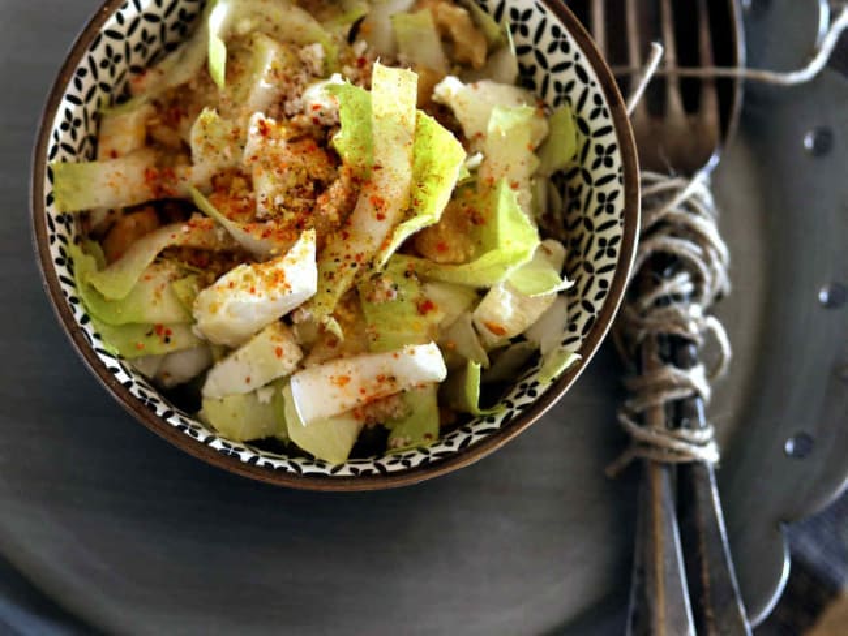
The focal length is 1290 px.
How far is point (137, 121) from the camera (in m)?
0.266
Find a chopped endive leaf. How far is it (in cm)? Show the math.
Position in the image: (375, 190)
Opposite edges: (325, 318), (411, 73)
Apparent span = √((411 − 325)² + (318 − 73)²) = 260 px
Physical span ≈ 5.1 cm
Distance from the camera = focal length × physical span ÷ apparent span = 1290 × 5.1 ÷ 260 = 25.3 cm
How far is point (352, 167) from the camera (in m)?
0.255
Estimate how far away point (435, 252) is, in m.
0.259
